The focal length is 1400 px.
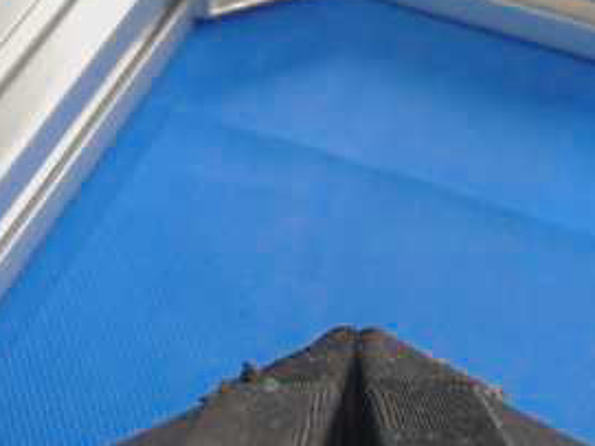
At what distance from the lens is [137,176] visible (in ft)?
0.979

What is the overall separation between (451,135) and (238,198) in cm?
5.0

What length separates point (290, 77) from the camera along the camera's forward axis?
320mm

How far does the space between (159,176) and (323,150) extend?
0.118 feet

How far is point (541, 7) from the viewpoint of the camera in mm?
324

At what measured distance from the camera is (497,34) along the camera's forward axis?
332 millimetres

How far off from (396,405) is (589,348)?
0.538 ft

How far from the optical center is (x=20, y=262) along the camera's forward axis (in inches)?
11.01

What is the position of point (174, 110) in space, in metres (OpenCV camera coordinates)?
(-0.027, -0.025, 0.312)

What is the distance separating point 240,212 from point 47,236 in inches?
1.57

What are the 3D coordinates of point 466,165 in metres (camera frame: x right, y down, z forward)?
(0.036, -0.012, 0.302)

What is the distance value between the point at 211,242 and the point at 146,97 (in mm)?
45

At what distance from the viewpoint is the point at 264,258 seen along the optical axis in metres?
0.284

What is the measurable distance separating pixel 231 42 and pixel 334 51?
2.4cm

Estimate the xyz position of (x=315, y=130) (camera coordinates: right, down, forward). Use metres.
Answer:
(0.004, -0.020, 0.309)

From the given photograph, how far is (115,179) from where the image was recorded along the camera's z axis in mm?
298

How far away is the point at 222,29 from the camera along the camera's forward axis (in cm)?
33.0

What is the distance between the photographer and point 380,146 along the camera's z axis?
12.04 inches
